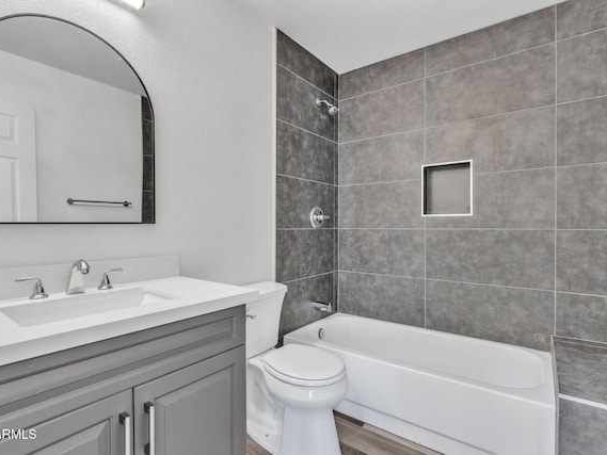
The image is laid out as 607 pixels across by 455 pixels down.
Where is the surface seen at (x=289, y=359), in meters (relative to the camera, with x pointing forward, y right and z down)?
(1.63, -0.07, 0.68)

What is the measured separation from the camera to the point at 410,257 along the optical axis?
2.50 m

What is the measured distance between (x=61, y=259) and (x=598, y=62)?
2916 millimetres

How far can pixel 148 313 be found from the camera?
2.85ft

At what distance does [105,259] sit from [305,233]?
143 centimetres

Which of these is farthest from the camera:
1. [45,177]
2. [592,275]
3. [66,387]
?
[592,275]

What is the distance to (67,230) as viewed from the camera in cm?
122

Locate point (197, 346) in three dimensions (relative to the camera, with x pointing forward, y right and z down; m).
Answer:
(1.03, -0.34, 0.39)

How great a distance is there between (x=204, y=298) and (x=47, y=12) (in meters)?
1.22

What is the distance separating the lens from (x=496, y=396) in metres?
1.48

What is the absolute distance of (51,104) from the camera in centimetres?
119

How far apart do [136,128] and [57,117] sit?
29cm

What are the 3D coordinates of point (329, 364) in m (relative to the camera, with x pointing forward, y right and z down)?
(1.57, 0.13, 0.68)

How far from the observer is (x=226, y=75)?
1856 millimetres

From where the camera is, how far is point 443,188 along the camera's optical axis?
2400 millimetres

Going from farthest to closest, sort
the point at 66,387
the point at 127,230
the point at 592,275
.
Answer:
the point at 592,275 > the point at 127,230 > the point at 66,387

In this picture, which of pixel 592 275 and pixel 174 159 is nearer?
pixel 174 159

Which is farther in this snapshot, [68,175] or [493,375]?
[493,375]

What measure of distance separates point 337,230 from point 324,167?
0.58m

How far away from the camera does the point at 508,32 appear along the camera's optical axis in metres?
2.11

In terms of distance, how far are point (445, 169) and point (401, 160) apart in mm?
335

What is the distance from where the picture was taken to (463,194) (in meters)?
2.32
